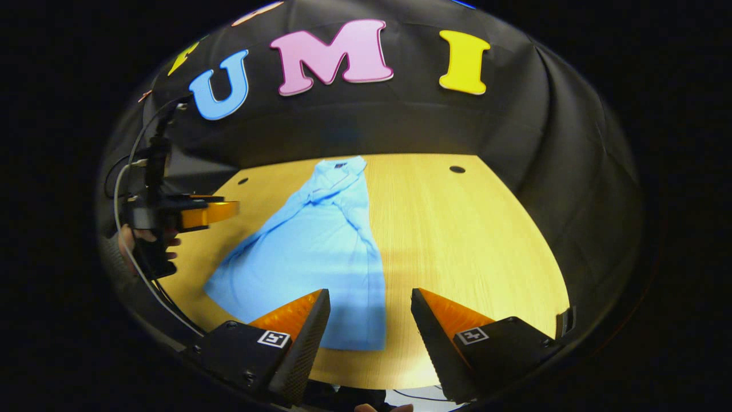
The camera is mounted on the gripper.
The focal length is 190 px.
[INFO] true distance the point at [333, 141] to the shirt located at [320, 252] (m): 0.49
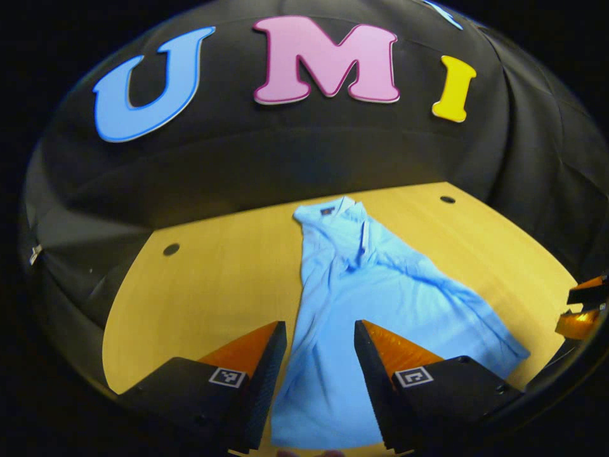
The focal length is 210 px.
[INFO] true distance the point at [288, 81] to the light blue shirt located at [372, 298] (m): 0.49
